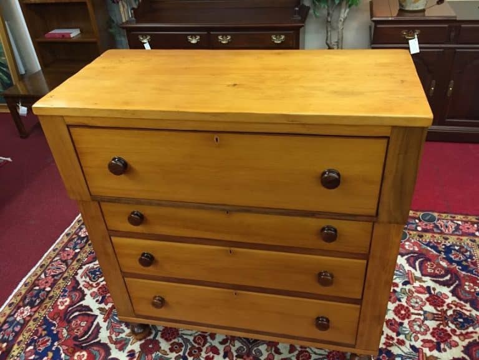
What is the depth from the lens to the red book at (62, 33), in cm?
315.4
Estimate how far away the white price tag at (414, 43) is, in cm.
239.8
